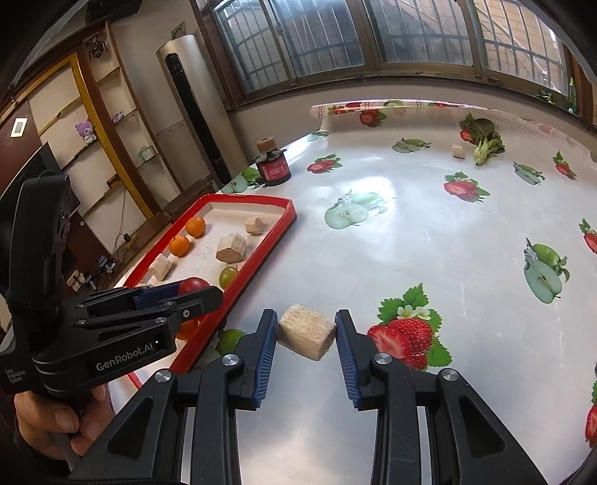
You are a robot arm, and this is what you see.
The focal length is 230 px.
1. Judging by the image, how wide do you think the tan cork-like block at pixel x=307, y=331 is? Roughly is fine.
My estimate is 3 cm.
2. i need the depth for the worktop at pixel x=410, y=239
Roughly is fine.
I'd estimate 24 cm.
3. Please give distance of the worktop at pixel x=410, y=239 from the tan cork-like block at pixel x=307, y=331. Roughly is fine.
Around 18 cm.
